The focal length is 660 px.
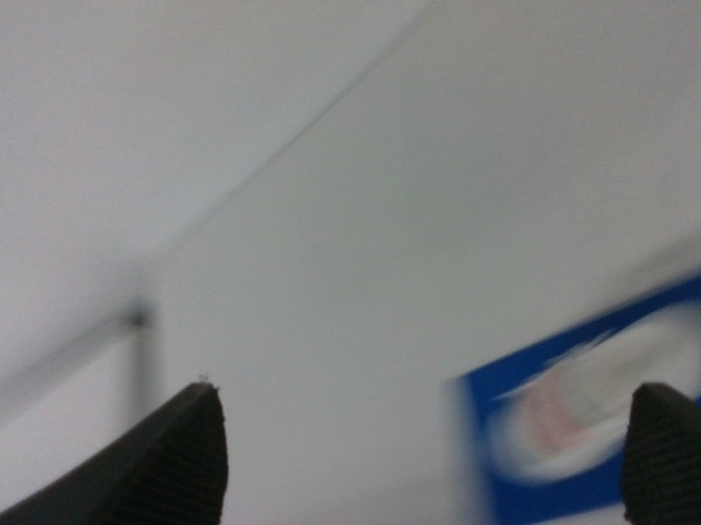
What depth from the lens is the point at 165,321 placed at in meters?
0.68

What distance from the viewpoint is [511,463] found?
1.310ft

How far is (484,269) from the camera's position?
0.45 meters

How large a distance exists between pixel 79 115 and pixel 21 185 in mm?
144

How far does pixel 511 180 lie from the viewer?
454mm

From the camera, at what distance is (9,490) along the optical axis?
0.80 m

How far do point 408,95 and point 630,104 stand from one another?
18.3 centimetres

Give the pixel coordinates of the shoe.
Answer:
(606, 391)

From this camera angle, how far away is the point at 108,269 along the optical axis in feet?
2.57

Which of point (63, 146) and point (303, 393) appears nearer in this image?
point (303, 393)

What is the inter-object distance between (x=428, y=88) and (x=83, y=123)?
0.32 m

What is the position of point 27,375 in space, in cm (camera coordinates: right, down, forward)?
(-39.9, 14.0, 84.7)

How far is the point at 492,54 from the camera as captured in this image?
48.9cm

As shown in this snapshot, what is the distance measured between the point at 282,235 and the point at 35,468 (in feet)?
1.42

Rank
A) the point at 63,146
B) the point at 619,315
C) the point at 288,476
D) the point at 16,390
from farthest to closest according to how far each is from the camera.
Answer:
the point at 16,390, the point at 63,146, the point at 288,476, the point at 619,315

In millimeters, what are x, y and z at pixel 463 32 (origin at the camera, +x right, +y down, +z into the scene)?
(88, -179, 512)

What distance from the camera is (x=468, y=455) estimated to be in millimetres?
421

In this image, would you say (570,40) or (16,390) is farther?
(16,390)
